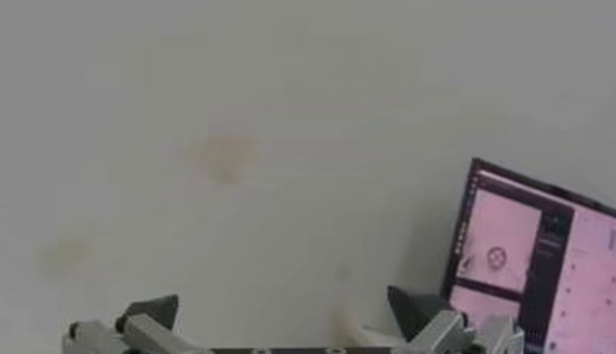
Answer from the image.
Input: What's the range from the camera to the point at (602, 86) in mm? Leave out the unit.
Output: 871
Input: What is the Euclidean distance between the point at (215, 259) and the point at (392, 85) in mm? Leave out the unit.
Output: 348
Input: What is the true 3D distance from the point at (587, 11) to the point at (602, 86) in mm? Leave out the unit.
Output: 122
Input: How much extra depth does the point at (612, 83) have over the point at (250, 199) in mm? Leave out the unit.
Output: 185
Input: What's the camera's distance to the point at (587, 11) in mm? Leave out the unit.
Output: 850
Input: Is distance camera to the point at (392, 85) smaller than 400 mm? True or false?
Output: false
